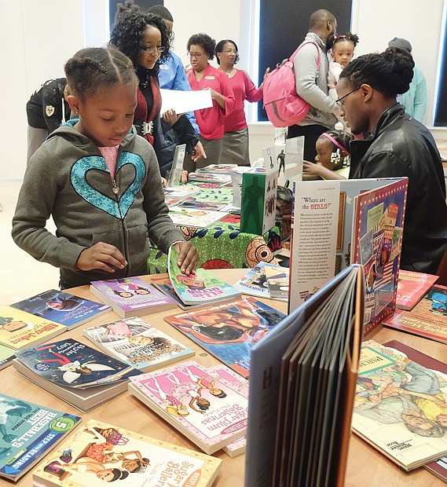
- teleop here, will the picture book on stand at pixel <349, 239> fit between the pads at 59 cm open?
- Yes
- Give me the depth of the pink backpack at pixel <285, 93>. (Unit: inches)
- About 152.2 in from the camera.
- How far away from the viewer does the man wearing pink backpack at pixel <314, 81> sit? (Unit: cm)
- It's about 380.0 cm away.
